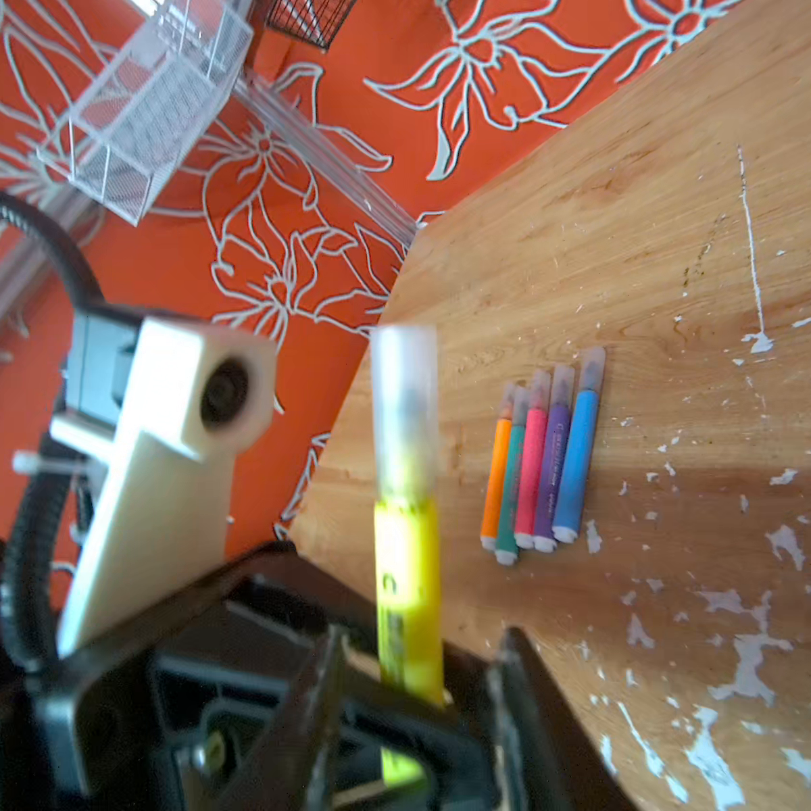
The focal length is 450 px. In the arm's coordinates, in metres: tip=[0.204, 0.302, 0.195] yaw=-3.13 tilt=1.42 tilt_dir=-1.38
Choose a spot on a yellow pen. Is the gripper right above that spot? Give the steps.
Yellow pen: at (403, 589)
Going straight down, the gripper lands at: (784, 786)
Error right in the picture ≈ 0.000 m
Error up in the picture ≈ 0.012 m
Picture right, in the arm's axes = (cos(yaw), sin(yaw)) = (cos(-3.13), sin(-3.13)) = (-1.000, -0.012)
Picture up, in the arm's axes = (-sin(yaw), cos(yaw)) = (0.012, -1.000)
Move = error right × picture right + error up × picture up = 0.000 × (-1.000, -0.012) + 0.012 × (0.012, -1.000) = (0.000, -0.012) m
New position = tip + move = (0.204, 0.302) + (0.000, -0.012) = (0.204, 0.290) m
Distance to move = √(0.000² + (-0.012)²) = 0.012 m
Lined up (within 0.02 m)? 0.012 < 0.02, so yes
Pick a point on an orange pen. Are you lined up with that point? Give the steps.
Orange pen: at (506, 403)
Going straight down, the gripper lands at: (784, 786)
Error right in the picture ≈ -0.071 m
Error up in the picture ≈ 0.250 m
Picture right, in the arm's axes = (cos(yaw), sin(yaw)) = (cos(-3.13), sin(-3.13)) = (-1.000, -0.012)
Picture up, in the arm's axes = (-sin(yaw), cos(yaw)) = (0.012, -1.000)
Move = error right × picture right + error up × picture up = -0.071 × (-1.000, -0.012) + 0.250 × (0.012, -1.000) = (0.074, -0.249) m
New position = tip + move = (0.204, 0.302) + (0.074, -0.249) = (0.278, 0.053) m
Distance to move = √(0.074² + (-0.249)²) = 0.260 m
Lined up (within 0.02 m)? 0.260 ≥ 0.02, so no
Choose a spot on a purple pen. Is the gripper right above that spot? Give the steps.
Purple pen: at (565, 376)
Going straight down, the gripper lands at: (784, 786)
Error right in the picture ≈ -0.016 m
Error up in the picture ≈ 0.235 m
Picture right, in the arm's axes = (cos(yaw), sin(yaw)) = (cos(-3.13), sin(-3.13)) = (-1.000, -0.012)
Picture up, in the arm's axes = (-sin(yaw), cos(yaw)) = (0.012, -1.000)
Move = error right × picture right + error up × picture up = -0.016 × (-1.000, -0.012) + 0.235 × (0.012, -1.000) = (0.019, -0.235) m
New position = tip + move = (0.204, 0.302) + (0.019, -0.235) = (0.223, 0.067) m
Distance to move = √(0.019² + (-0.235)²) = 0.236 m
Lined up (within 0.02 m)? 0.236 ≥ 0.02, so no
